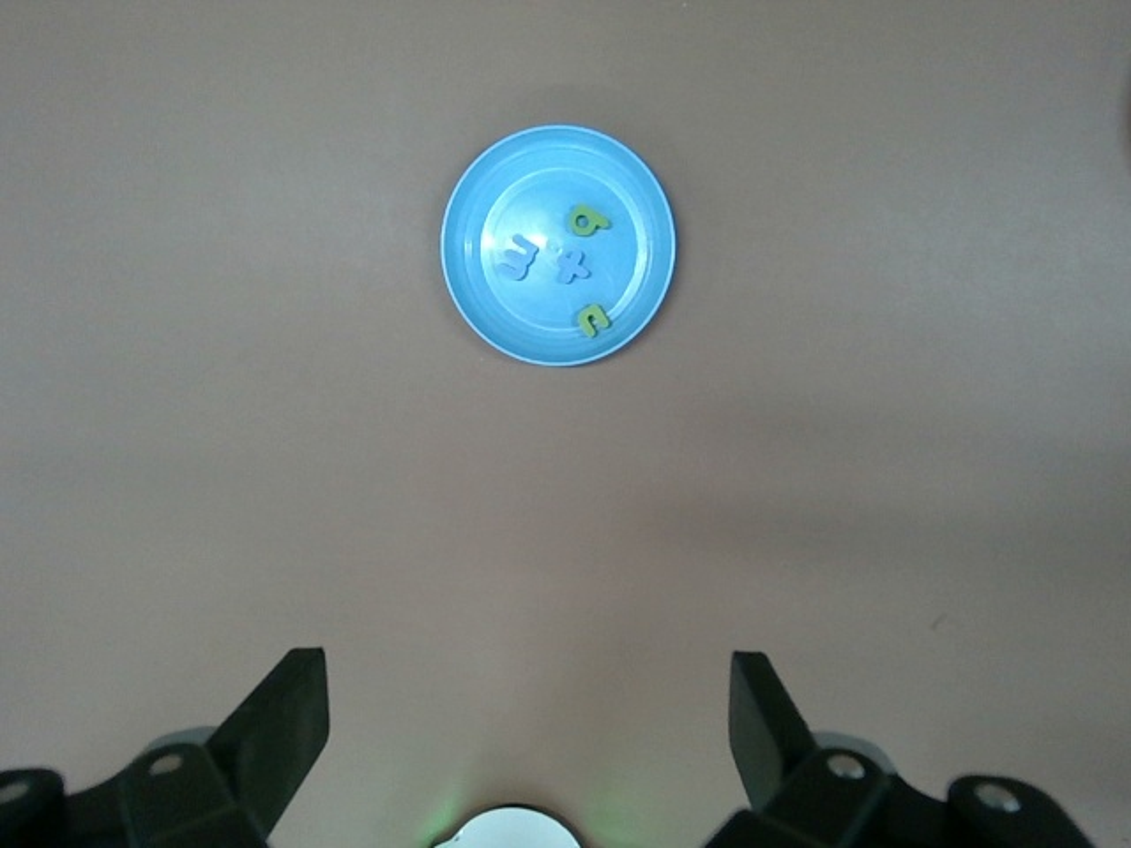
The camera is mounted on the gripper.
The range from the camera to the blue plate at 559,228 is 59.4 cm.
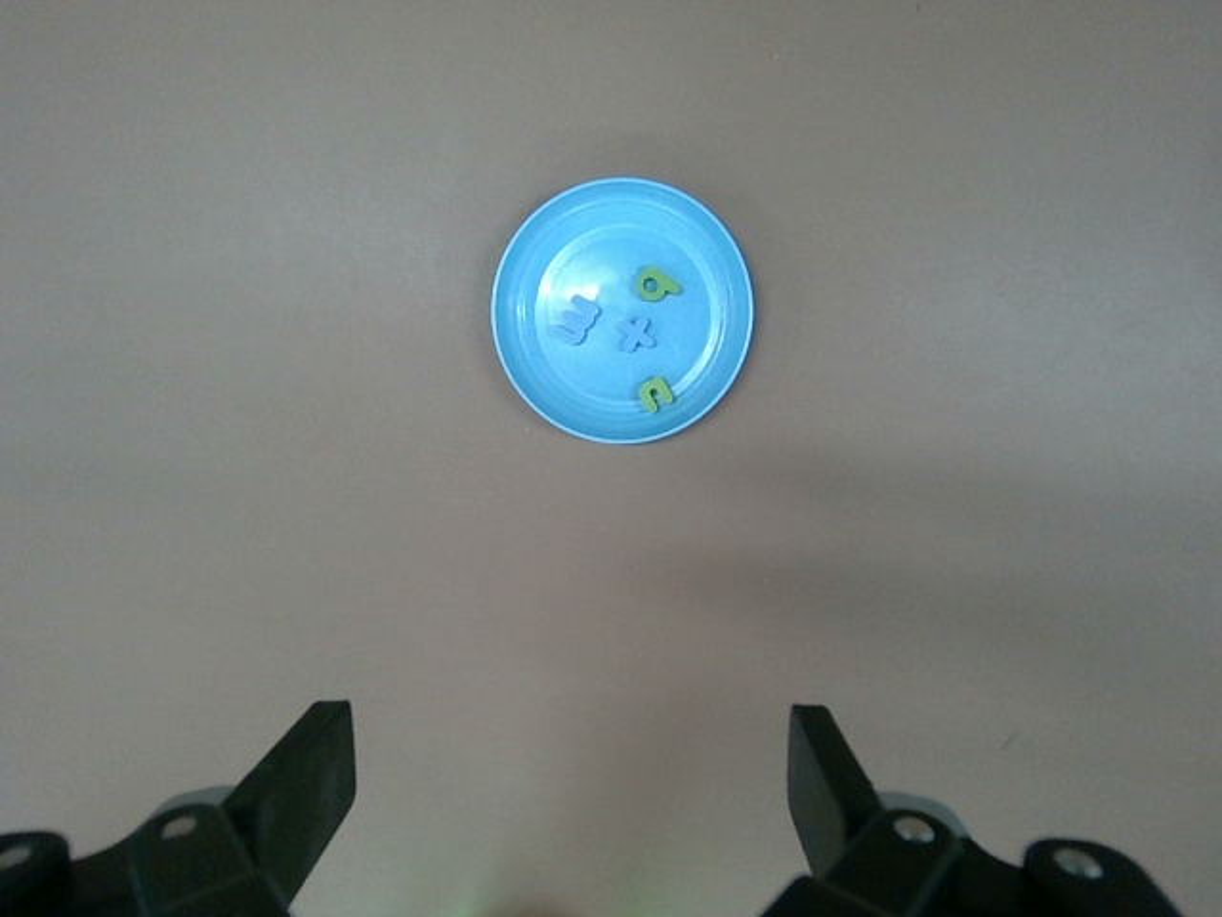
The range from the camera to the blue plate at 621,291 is 57.8 cm.
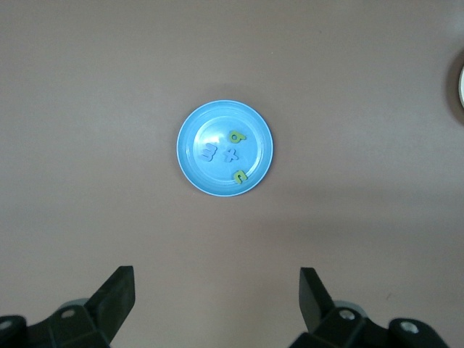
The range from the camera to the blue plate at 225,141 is 59.7 cm.
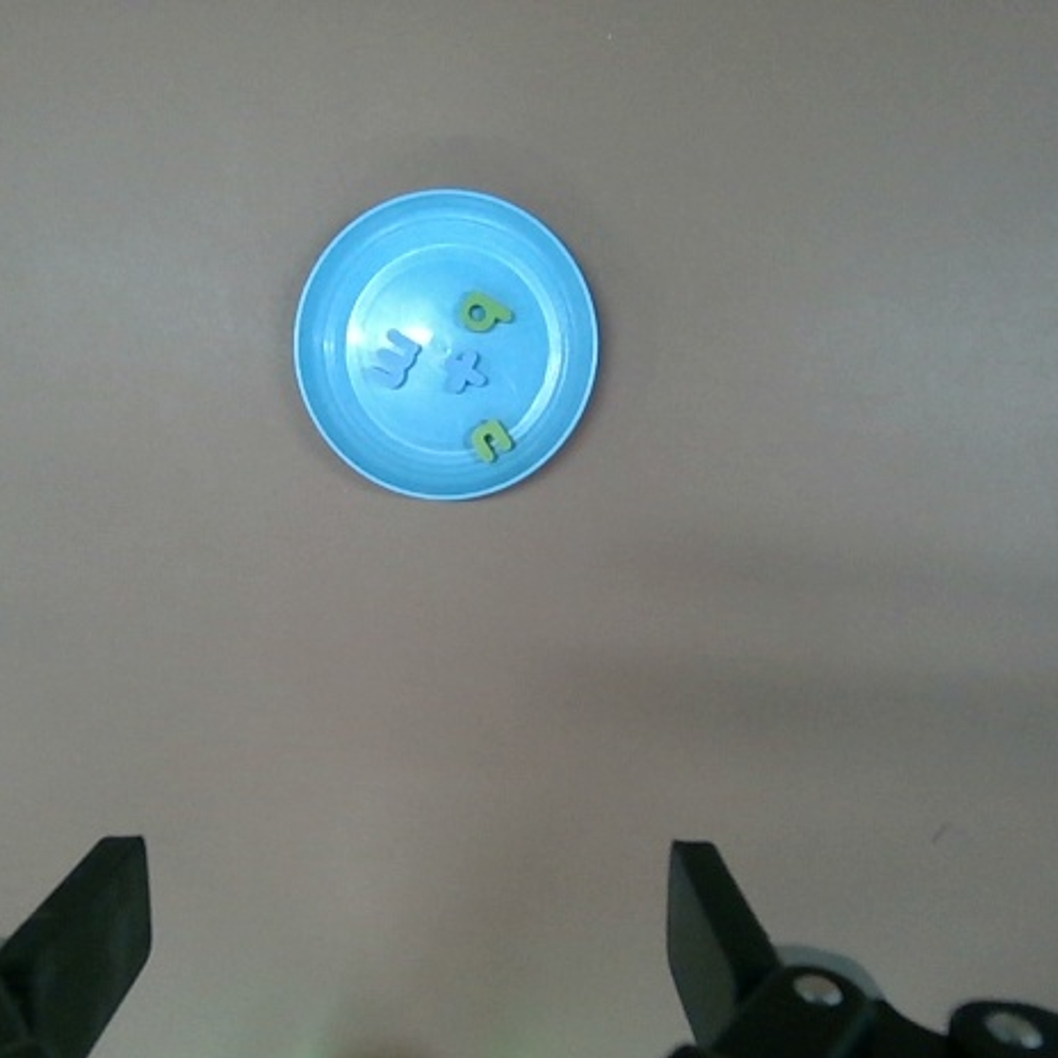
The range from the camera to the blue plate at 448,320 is 59.2 cm.
